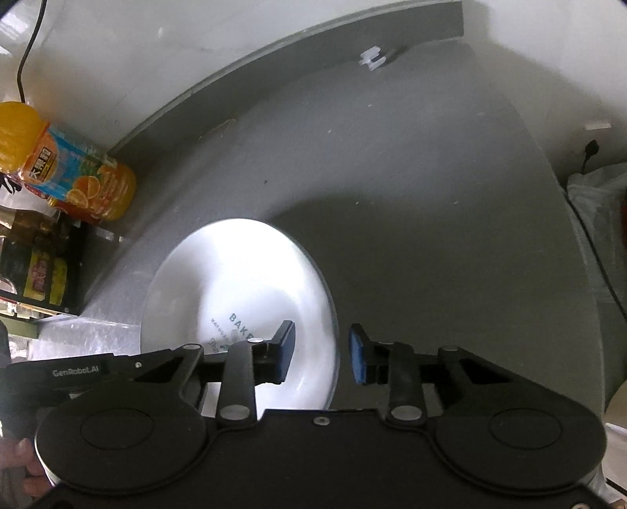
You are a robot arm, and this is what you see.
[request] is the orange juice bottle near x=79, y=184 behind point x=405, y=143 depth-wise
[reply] yes
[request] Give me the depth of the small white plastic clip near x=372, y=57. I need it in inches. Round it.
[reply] roughly 9 in
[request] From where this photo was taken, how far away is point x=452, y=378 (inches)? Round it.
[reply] roughly 3 in
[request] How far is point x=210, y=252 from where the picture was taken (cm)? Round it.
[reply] roughly 21 cm
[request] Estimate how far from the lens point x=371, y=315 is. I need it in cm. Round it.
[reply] roughly 18 cm
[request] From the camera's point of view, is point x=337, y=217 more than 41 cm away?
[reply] no
